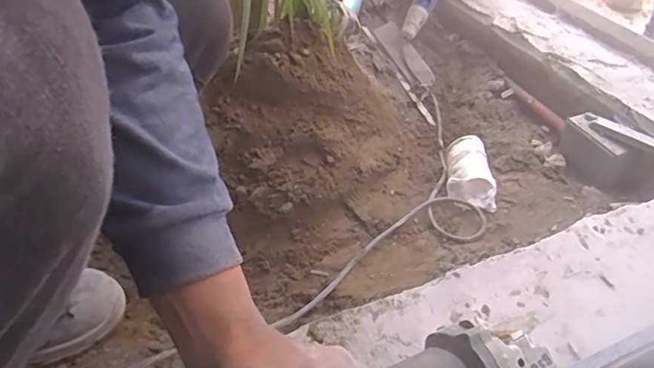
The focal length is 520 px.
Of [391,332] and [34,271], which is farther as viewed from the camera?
[391,332]

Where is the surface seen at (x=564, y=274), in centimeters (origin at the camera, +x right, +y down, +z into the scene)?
(26.5, 10.1, 56.1)

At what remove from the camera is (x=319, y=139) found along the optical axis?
2.690ft

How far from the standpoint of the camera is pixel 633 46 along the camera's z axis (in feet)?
3.17

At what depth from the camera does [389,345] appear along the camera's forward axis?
501 mm

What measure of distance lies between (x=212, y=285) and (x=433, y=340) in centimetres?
17.4

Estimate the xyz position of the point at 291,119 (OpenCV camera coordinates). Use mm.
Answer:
(-54, -103, 836)

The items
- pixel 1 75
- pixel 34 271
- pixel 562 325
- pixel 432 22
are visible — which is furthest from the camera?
pixel 432 22

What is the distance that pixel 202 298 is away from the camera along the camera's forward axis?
0.32 m

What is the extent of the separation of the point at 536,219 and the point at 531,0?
0.66m

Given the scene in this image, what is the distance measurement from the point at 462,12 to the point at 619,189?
59.8 cm

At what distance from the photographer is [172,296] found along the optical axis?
0.32 meters

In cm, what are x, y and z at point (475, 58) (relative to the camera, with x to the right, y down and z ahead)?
(33.3, -28.2, 114.1)

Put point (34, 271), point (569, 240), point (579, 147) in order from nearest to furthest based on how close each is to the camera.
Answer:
point (34, 271), point (569, 240), point (579, 147)

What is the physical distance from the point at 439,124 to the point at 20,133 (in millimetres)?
969

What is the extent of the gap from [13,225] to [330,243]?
2.061 ft

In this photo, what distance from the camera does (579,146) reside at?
2.938 ft

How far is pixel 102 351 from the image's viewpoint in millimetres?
643

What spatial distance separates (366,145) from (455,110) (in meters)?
0.30

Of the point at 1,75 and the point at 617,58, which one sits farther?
the point at 617,58

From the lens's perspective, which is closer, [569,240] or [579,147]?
[569,240]

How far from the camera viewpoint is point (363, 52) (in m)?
1.13

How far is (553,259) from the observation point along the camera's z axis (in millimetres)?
577
